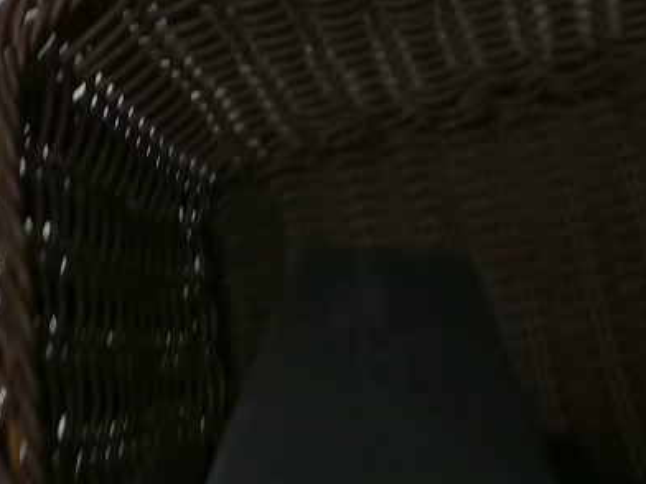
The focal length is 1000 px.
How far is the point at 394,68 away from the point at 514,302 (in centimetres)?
8.2

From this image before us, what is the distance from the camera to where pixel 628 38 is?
0.309 metres

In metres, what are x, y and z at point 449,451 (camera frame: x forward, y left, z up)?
(0.099, -0.013, -0.021)

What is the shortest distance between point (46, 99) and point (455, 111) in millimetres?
128

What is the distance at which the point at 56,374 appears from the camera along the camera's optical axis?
257mm

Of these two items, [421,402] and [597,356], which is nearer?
[421,402]

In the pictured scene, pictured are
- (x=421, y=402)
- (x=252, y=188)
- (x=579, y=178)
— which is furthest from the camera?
(x=252, y=188)

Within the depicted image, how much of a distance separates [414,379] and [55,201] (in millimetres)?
180

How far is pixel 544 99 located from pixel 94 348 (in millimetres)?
160

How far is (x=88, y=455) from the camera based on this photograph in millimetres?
259

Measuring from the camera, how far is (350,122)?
33.1 centimetres

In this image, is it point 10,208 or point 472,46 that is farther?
point 472,46

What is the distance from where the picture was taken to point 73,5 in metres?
0.274

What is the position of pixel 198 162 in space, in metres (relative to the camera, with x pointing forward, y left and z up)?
(0.336, 0.042, 0.027)

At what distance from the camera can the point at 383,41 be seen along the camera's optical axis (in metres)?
0.302

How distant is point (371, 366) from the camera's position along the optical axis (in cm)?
11.8

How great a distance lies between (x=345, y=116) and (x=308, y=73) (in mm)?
23

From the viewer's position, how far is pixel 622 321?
302 millimetres

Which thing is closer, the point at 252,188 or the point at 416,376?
the point at 416,376

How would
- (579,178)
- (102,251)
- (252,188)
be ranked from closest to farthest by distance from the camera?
(102,251)
(579,178)
(252,188)

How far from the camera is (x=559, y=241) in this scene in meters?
0.311

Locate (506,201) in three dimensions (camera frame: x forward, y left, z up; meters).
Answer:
(0.318, -0.059, 0.013)

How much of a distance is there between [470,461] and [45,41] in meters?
0.214
